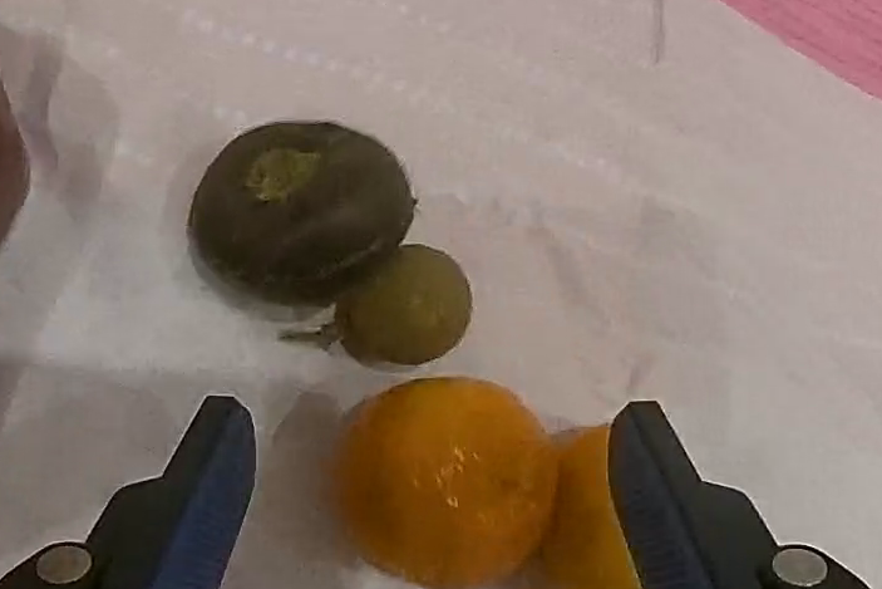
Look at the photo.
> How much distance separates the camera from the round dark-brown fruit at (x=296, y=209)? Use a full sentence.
The camera depth at the round dark-brown fruit at (x=296, y=209) is 12.6 centimetres.
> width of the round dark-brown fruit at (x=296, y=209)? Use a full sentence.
The span of the round dark-brown fruit at (x=296, y=209) from edge to edge is 3.6 centimetres.
